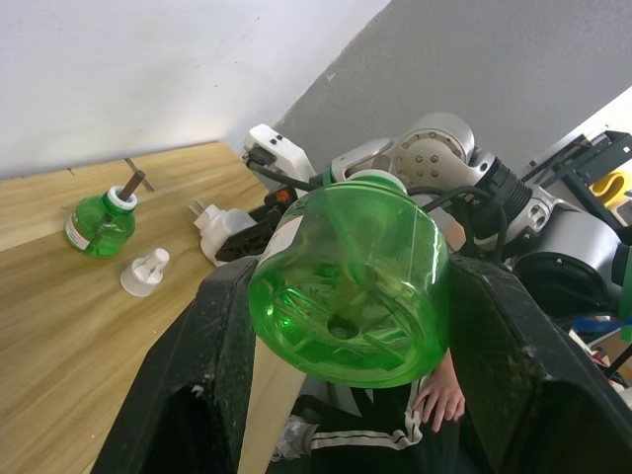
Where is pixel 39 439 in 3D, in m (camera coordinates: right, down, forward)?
(-0.150, 0.111, 0.210)

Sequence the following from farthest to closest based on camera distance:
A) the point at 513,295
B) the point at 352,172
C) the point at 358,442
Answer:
the point at 358,442
the point at 352,172
the point at 513,295

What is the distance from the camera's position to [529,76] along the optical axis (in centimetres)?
61.4

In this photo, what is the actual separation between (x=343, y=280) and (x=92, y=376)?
0.241 metres

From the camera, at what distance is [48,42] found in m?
0.227

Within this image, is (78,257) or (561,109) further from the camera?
(561,109)

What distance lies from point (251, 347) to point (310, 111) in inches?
27.59

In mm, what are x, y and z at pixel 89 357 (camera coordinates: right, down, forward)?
(-149, 81, 256)

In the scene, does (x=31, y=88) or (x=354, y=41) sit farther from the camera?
(x=354, y=41)

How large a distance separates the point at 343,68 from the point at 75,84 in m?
0.515

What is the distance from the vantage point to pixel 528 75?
61.4cm

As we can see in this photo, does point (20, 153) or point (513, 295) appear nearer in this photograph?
point (513, 295)

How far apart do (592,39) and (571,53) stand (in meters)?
0.030

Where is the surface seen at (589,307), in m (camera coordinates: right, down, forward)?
(0.192, 0.051, 0.272)

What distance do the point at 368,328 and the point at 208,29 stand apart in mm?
335

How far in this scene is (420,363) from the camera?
8.7 centimetres

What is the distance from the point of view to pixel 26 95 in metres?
0.247

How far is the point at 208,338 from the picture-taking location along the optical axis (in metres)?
0.064

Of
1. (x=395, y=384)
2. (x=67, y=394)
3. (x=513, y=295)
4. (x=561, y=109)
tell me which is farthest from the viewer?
(x=561, y=109)

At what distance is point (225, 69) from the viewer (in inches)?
16.47

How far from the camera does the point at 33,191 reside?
300 mm

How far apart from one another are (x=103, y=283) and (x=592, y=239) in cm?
36.3

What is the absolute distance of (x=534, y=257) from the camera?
0.936 ft
